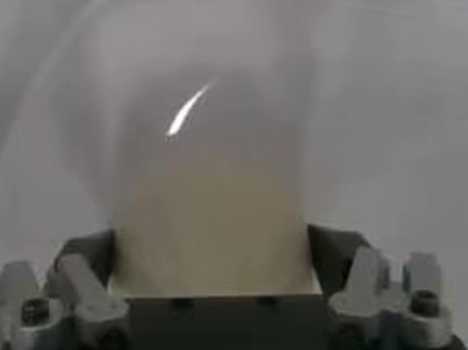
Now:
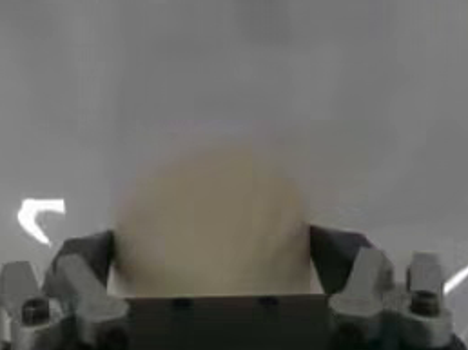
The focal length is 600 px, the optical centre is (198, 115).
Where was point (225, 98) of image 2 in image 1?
hidden
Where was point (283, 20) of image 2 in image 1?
out of view
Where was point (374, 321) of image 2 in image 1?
on the gripper
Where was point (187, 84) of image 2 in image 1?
hidden
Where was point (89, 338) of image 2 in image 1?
on the gripper
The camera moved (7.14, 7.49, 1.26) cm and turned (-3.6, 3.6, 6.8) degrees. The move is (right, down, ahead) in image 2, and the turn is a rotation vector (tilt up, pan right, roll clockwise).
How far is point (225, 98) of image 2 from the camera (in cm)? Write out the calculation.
Match in image 1: hidden, so can't triangulate
Estimated depth: about 24.2 cm
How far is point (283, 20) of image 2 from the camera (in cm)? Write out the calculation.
Match in image 1: out of view, so can't triangulate
Estimated depth: about 24.3 cm
